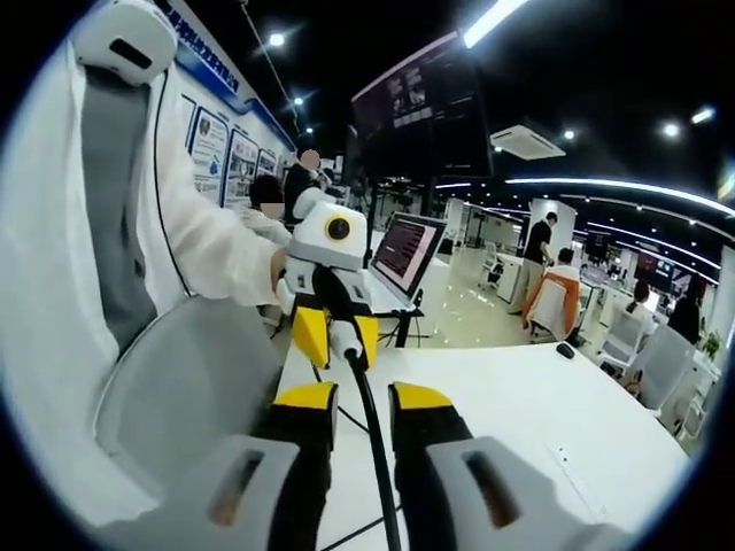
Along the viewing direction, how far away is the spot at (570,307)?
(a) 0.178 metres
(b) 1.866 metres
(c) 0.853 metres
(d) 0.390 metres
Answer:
(b) 1.866 metres
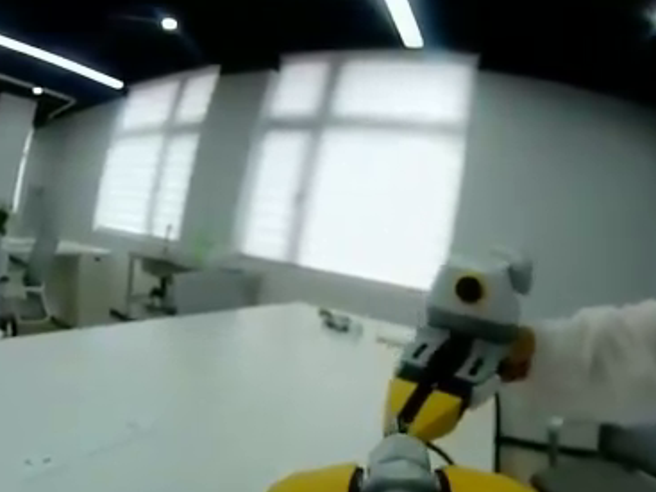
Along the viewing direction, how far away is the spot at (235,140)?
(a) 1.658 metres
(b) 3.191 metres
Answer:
(b) 3.191 metres
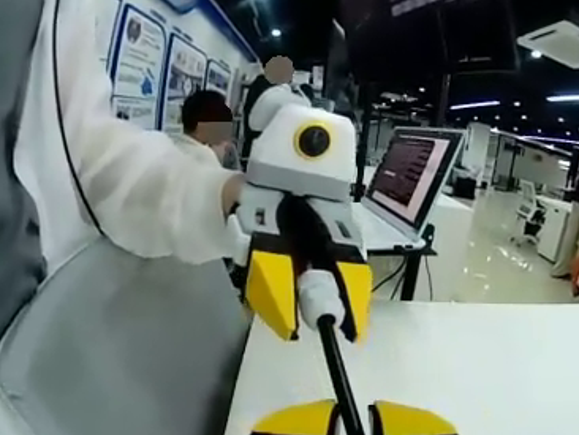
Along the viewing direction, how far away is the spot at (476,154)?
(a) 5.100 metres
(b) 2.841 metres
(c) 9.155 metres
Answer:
(a) 5.100 metres
